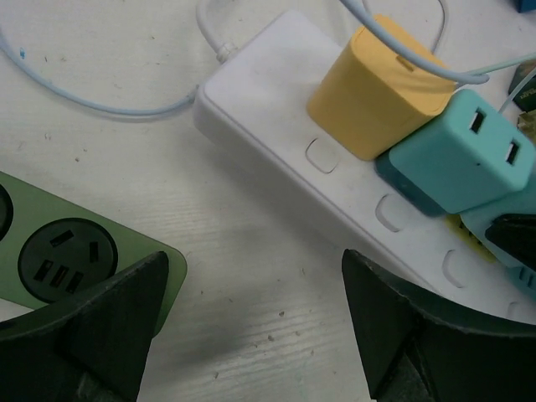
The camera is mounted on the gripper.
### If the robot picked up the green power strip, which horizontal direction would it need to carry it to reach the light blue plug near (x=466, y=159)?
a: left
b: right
b

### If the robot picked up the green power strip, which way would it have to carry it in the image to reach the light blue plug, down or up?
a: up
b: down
a

